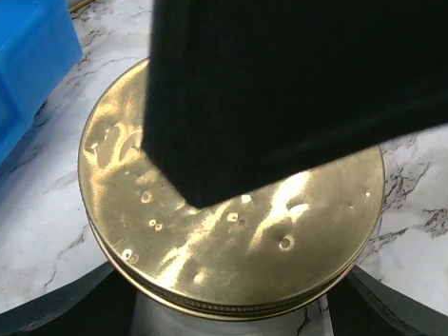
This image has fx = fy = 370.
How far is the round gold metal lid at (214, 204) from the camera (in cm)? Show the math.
Physical size ~ 7.5 cm
Opposite edges: (79, 154), (356, 257)
Size in the image = sqrt((356 - 79)**2 + (257 - 154)**2) = 296 px
Depth = focal length * physical size / size in the image = 370 * 7.5 / 296 = 9.4 cm
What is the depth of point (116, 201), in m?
0.091
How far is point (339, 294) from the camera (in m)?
0.125
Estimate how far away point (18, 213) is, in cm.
15.6
